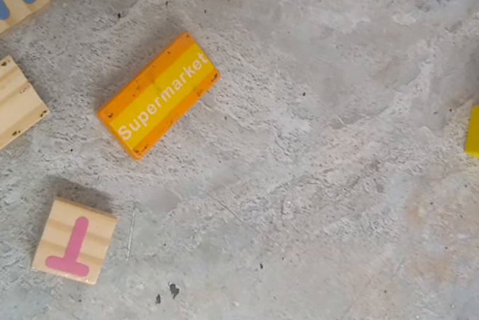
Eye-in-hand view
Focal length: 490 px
What width must the gripper clear to close on the yellow-orange brick seen at (x=159, y=97)?
=> 2.8 centimeters.
If you measured the yellow-orange brick seen at (x=159, y=97) with a tape, what would you get along its longest side?
=> 5.8 centimeters.
How far away from the viewer does the yellow-orange brick seen at (x=159, y=97) sit?
=> 23.8 centimeters.
